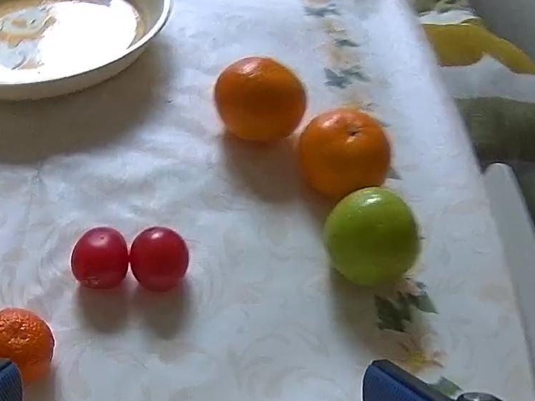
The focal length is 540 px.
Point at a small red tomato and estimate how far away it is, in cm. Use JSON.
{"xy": [159, 258], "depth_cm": 26.2}
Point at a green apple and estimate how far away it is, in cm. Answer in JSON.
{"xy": [371, 228], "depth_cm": 25.4}
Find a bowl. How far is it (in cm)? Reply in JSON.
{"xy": [43, 24], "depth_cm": 39.6}
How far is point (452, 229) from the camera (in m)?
0.300
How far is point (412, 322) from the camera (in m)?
0.269
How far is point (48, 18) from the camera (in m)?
0.400
